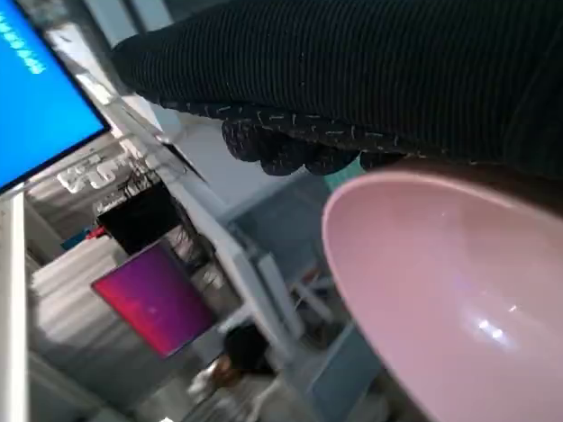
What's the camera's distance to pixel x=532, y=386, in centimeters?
Somewhere near 14.5 cm.
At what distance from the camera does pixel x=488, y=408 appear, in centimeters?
About 15.6 cm.
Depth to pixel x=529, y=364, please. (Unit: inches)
That's 5.8 in.
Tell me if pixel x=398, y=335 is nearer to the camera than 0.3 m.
Yes.
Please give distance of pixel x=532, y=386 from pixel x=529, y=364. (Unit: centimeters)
Estimated: 0.8 cm.
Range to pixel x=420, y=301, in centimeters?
Pixel x=420, y=301 sits about 17.1 cm away.
